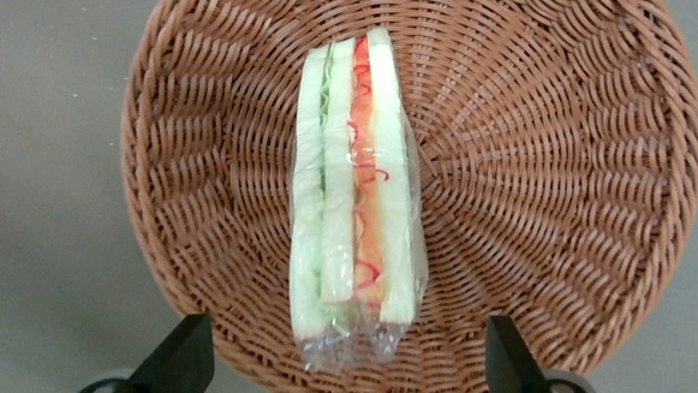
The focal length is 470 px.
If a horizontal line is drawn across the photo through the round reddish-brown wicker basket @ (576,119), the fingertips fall below it.
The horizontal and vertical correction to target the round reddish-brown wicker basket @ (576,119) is 12 cm right and 7 cm up.
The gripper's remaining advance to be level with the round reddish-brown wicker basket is 11 cm.
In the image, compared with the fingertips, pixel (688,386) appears lower.
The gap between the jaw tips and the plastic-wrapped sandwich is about 5 cm.
